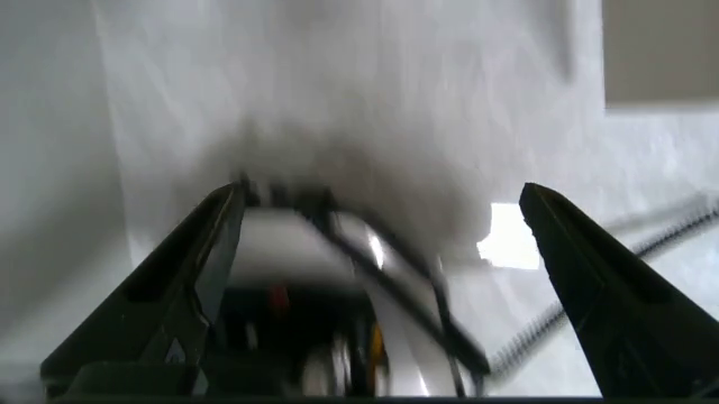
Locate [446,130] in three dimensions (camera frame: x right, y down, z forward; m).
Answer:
(0.151, -0.121, 0.630)

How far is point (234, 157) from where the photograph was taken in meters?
0.719

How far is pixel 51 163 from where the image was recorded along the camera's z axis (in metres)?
0.641

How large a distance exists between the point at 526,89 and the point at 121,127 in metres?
0.775

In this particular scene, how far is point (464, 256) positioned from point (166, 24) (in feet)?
2.338

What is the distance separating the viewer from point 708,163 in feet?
1.842

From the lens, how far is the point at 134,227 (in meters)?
0.797

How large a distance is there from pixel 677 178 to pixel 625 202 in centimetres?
8.0

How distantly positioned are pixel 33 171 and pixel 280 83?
0.443 metres

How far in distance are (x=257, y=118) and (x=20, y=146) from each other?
383mm

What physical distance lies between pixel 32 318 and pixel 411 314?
0.659m

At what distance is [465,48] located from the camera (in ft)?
1.976

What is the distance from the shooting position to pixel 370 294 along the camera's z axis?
18.44 inches

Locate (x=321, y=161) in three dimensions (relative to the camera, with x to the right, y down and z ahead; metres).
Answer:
(-0.068, -0.075, 0.686)

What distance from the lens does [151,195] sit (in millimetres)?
773

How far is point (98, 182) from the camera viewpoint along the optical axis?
28.63 inches

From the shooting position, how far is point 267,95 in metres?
0.684

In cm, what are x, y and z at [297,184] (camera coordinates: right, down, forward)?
(-11.8, -3.2, 70.8)
